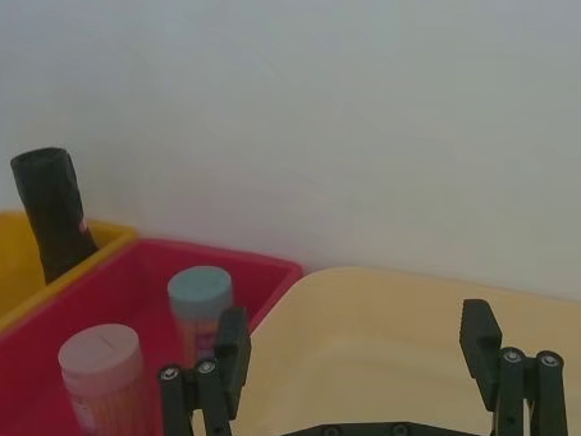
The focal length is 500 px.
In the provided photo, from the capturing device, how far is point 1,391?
37.6cm

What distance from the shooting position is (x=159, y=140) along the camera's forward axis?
476 mm

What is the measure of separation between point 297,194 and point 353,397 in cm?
17.6

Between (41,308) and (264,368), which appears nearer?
(264,368)

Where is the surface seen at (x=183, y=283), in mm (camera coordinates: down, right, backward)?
(52, -84, -405)

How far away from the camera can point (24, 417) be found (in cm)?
39.2

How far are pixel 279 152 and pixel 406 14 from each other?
153 millimetres

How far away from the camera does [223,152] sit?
1.491 feet

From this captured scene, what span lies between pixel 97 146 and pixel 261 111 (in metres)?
0.185

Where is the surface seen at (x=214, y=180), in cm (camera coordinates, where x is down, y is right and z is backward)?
(-3.4, -6.9, -47.1)

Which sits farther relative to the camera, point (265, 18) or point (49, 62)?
point (49, 62)

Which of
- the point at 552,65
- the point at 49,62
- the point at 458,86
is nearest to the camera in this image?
the point at 552,65

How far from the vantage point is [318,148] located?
0.421 m

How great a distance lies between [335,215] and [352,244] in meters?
0.030

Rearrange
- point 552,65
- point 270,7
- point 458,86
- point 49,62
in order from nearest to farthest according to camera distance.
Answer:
point 552,65, point 458,86, point 270,7, point 49,62

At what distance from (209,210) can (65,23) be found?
0.207 metres

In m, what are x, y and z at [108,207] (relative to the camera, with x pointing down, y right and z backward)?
(-0.010, -0.188, -0.539)

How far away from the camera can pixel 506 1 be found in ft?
1.031

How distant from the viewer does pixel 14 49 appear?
1.633ft

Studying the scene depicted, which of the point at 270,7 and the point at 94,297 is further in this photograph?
the point at 94,297

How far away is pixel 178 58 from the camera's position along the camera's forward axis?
43.5 cm

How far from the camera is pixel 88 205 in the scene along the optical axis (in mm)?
549

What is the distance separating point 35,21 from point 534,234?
1.546ft
